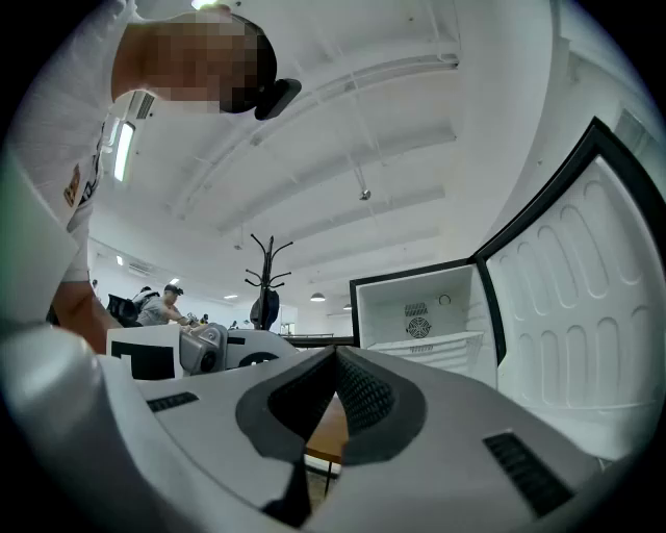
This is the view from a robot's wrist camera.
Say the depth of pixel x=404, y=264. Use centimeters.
About 532.8 cm

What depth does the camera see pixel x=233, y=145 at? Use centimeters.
About 196.8 cm

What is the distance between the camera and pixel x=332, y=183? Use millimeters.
About 2938 mm

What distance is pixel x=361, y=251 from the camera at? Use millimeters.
About 4808 mm

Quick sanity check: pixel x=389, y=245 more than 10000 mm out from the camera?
No

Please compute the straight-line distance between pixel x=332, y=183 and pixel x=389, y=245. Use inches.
About 101.3 in

